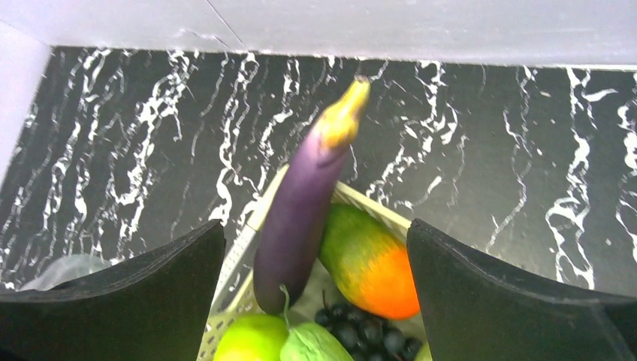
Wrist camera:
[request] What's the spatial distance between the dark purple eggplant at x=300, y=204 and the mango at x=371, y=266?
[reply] 3.0 inches
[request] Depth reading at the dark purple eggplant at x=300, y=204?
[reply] 8.5 inches
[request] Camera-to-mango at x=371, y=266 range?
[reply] 9.6 inches
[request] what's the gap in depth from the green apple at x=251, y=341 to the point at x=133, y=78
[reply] 8.0 inches
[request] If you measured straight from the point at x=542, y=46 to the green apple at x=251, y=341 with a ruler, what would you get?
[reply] 13.6 inches
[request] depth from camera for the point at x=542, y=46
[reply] 11.1 inches
